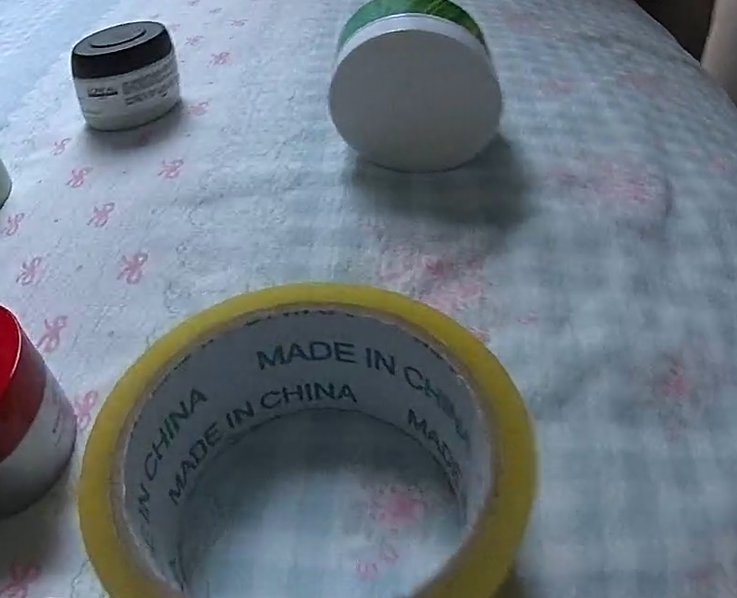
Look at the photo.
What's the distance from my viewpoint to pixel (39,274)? The camera is separated from pixel (39,274) by 0.193 m.
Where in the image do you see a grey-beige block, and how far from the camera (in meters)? There isn't a grey-beige block in this view.
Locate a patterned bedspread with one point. (692,369)
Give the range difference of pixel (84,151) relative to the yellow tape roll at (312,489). Pixel (84,151) sits deeper in the scene than the yellow tape roll at (312,489), by 0.116 m.
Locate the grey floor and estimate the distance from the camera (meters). I'd need a view that shows the grey floor, and this one doesn't.
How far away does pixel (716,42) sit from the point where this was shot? The depth of pixel (716,42) is 0.597 m.
